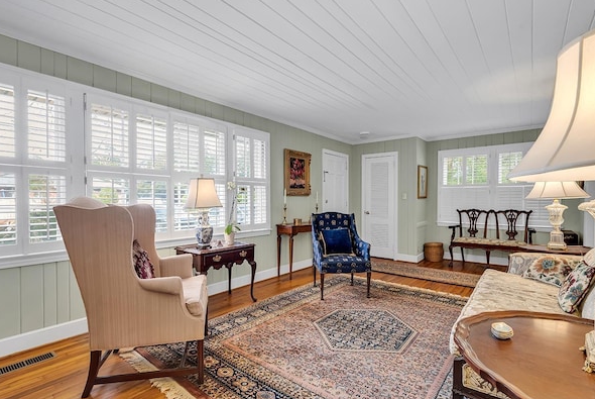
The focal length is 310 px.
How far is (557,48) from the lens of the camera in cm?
251

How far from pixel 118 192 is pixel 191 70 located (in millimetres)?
1348

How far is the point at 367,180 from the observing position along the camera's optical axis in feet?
20.4

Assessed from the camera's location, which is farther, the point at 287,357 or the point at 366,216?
the point at 366,216

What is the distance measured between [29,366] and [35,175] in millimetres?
1415

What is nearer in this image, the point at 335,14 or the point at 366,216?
the point at 335,14

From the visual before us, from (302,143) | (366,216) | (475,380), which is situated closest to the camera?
(475,380)

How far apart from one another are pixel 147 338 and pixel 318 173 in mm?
4014

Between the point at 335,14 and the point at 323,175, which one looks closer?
the point at 335,14

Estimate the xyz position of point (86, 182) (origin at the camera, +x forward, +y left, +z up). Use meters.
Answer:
(2.69, 1.85, 0.15)

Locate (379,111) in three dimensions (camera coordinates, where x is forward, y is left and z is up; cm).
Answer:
(429, -114, 121)

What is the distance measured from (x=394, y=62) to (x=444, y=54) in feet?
1.30

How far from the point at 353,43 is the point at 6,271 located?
3174mm

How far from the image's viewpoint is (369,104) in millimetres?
3973

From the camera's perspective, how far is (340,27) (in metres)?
2.21

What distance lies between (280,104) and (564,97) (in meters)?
3.53

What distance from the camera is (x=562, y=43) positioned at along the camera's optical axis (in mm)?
2423

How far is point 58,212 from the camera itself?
5.61 feet

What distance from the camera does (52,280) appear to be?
2.53 m

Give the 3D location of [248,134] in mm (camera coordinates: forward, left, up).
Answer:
(4191, 665, 874)

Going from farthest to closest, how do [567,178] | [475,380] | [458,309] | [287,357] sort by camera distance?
[458,309] → [287,357] → [475,380] → [567,178]

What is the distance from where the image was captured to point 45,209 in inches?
98.7

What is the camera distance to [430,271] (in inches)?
193
